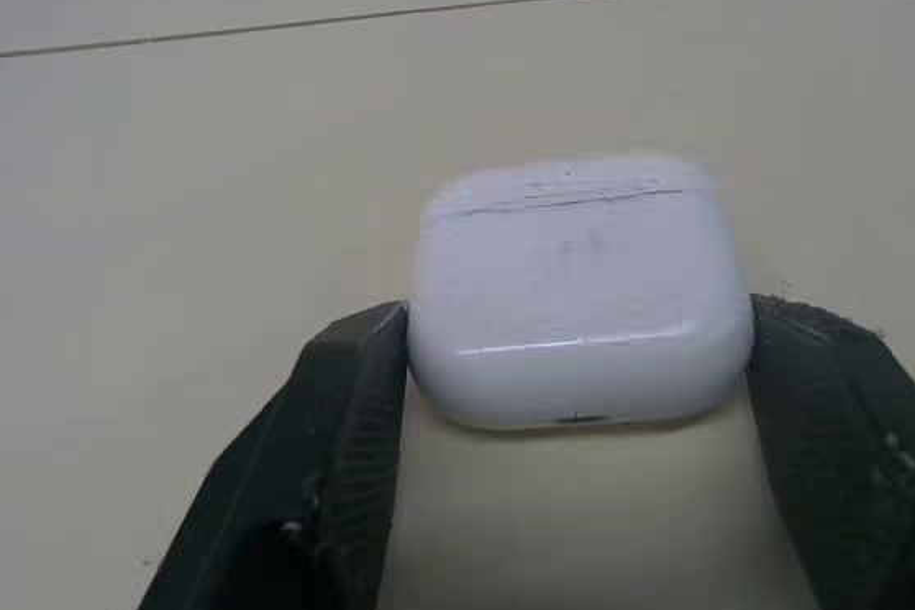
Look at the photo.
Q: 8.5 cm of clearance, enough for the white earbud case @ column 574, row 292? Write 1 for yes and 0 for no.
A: 1
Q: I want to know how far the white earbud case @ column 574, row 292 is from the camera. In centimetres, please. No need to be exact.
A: 9 cm.
